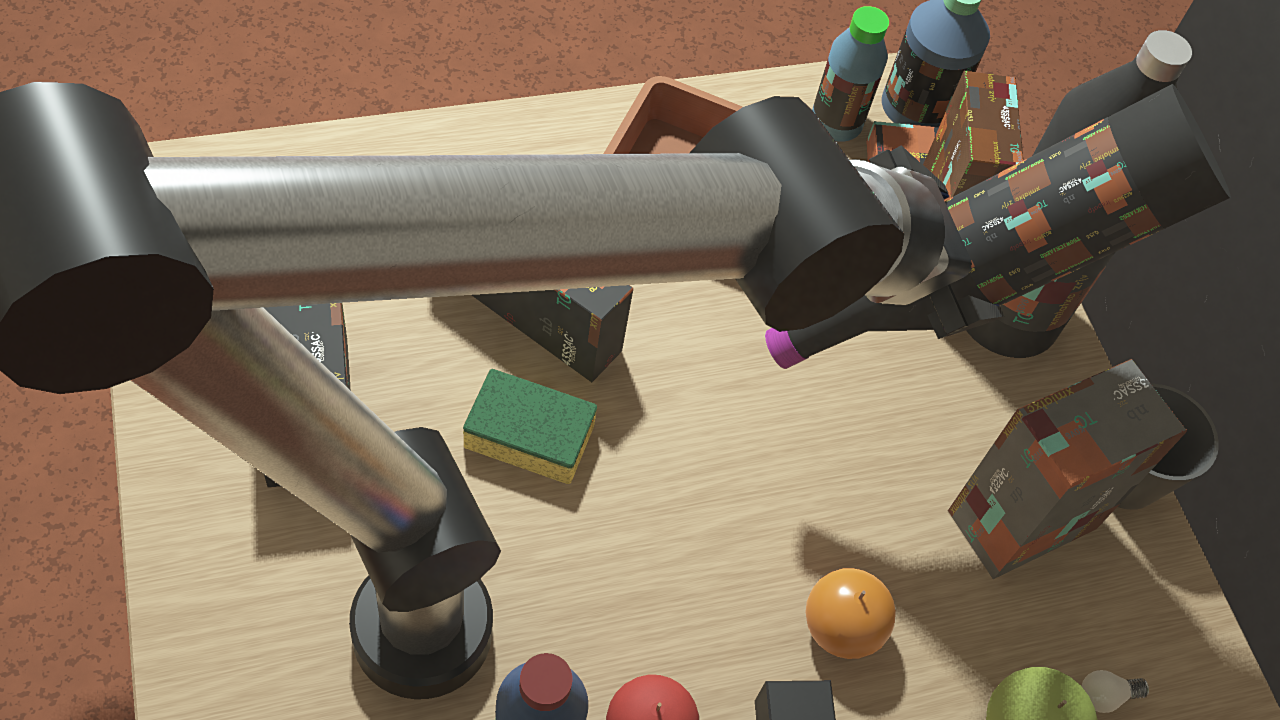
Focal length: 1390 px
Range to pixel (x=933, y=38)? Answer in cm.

116.8 centimetres

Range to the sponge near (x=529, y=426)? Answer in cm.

101.7 centimetres

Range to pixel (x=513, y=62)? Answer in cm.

212.0 centimetres

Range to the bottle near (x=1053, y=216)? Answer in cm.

83.3 centimetres

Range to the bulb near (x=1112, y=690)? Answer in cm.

96.2 centimetres

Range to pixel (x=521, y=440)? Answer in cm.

101.0 centimetres

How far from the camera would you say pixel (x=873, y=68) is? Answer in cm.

116.2 centimetres

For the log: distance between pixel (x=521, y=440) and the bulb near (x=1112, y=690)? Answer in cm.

44.9 centimetres

